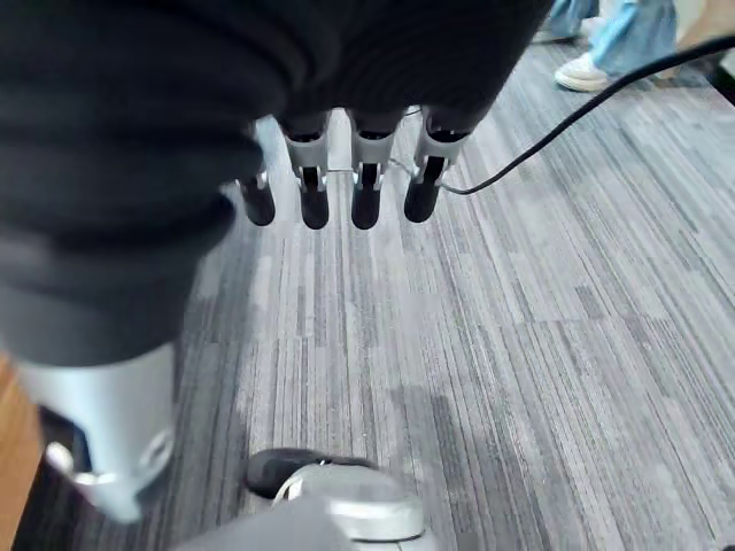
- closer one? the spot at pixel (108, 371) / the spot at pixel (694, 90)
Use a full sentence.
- Between the spot at pixel (694, 90) and the spot at pixel (108, 371), the nearer to the camera turns out to be the spot at pixel (108, 371).
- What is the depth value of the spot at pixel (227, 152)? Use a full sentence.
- The spot at pixel (227, 152) is at a depth of 67 mm.
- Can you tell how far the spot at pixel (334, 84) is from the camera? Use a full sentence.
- Relative to the camera, the spot at pixel (334, 84) sits at a depth of 74 mm.
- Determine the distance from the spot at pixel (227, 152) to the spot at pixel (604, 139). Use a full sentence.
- The spot at pixel (227, 152) and the spot at pixel (604, 139) are 1221 mm apart.
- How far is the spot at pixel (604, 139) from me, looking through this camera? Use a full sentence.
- The distance from the camera to the spot at pixel (604, 139) comes out to 986 mm.
